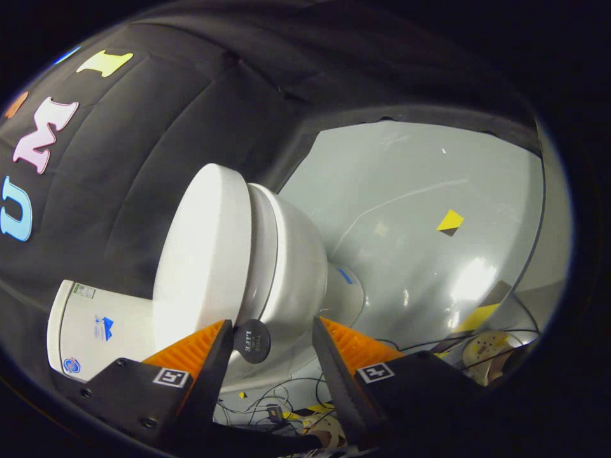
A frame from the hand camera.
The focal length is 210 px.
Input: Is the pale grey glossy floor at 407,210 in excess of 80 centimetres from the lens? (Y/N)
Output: N.
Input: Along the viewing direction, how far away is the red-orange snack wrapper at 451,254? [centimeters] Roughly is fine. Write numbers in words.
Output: Not found.
